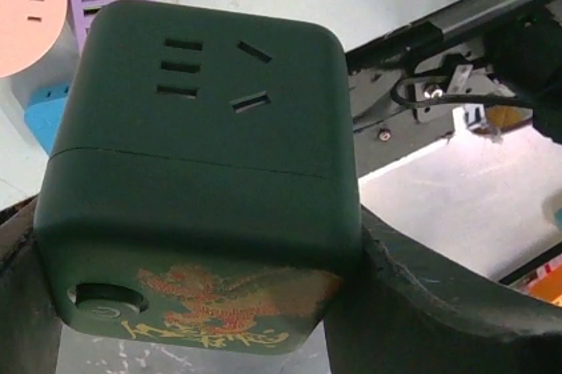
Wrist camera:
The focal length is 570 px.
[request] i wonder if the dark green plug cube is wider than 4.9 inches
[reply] no
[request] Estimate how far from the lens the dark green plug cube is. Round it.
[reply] 4 inches
